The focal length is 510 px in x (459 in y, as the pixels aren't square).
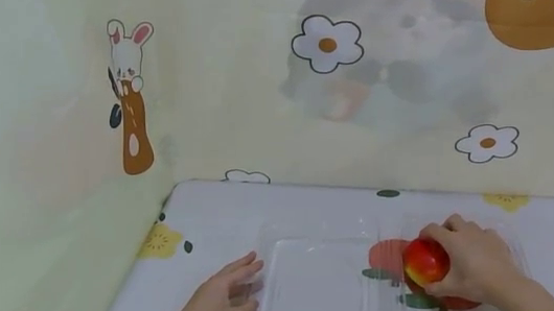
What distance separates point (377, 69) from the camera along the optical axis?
64.6cm

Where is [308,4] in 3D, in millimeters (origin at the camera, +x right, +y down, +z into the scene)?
(36, -197, 589)

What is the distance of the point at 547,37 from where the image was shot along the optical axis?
56.3cm

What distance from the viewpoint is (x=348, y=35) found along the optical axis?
24.03 inches

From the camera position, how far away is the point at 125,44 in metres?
0.64

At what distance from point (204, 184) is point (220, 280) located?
0.28m

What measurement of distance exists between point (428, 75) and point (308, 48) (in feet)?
0.53

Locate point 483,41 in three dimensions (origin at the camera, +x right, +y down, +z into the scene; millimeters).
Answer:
(249, -153, 587)

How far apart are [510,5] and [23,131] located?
50.1 cm

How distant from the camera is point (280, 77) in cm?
67.6

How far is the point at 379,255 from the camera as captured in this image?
0.69 m

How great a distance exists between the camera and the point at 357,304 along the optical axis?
25.26 inches

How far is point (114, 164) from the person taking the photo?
60.2 cm

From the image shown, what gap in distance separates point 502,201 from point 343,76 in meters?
0.36

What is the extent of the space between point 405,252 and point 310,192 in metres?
0.22

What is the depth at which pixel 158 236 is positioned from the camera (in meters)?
0.77

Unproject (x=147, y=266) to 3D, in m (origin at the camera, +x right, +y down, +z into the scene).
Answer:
(-0.170, 0.164, 0.733)
